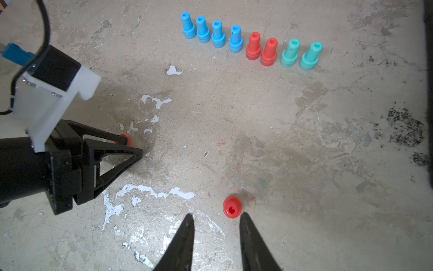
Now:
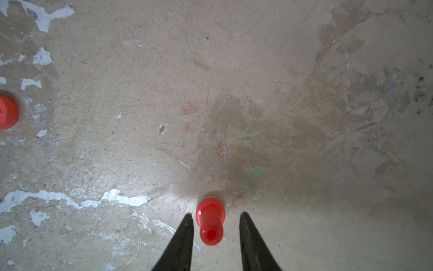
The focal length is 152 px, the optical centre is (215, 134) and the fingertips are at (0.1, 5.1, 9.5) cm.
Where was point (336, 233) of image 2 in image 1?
[331, 238]
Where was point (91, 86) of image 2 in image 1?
[173, 131]
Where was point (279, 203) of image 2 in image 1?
[281, 207]
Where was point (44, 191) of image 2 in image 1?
[141, 185]
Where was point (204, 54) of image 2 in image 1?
[230, 115]
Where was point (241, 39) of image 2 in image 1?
[250, 107]
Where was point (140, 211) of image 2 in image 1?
[189, 202]
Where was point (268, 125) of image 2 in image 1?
[268, 153]
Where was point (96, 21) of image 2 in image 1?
[180, 103]
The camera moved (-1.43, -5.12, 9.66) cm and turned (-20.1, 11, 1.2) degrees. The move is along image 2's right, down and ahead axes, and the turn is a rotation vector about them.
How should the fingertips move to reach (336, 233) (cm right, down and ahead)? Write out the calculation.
Match in image 1: (331, 238)
Lens distortion: small
With the camera's turn undone = (331, 238) rotated by (20.1, -11, -1.2) degrees = (279, 165)
Parallax in y = 165 − 233 = -68 px
Pixels from centre = 165 − 134 = 31 px
Depth = (focal length × move down − pixels from centre × move ahead) / parallax = (152 × (-5.12) − 31 × 9.66) / (-68) = (-778.24 − 299.46) / (-68) = -1077.7 / (-68) = 15.8 cm
Right of the camera ≈ 12.5 cm
Down from the camera ≈ 9.5 cm
Offset = (right, down, depth) − fingertips = (12.5, 9.5, 15.8) − (0.1, 5.1, 9.5) = (12.4, 4.4, 6.3) cm
Between the fingers? no
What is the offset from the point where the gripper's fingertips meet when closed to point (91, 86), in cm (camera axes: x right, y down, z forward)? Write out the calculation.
Match in image 1: (173, 131)
Lens distortion: small
With the camera's turn undone = (173, 131) rotated by (20.1, -11, -1.2) degrees = (134, 74)
Parallax in x = 134 − 91 = 43 px
Pixels from centre = 134 − 215 = -81 px
Depth = (focal length × move right − pixels from centre × move ahead) / parallax = (152 × (-1.43) − (-81) × 9.66) / 43 = (-217.36 − (-782.46)) / 43 = 565.1 / 43 = 13.1 cm
Right of the camera ≈ -10.7 cm
Down from the camera ≈ -3.9 cm
Offset = (right, down, depth) − fingertips = (-10.7, -3.9, 13.1) − (0.1, 5.1, 9.5) = (-10.8, -9.0, 3.6) cm
Between the fingers? no
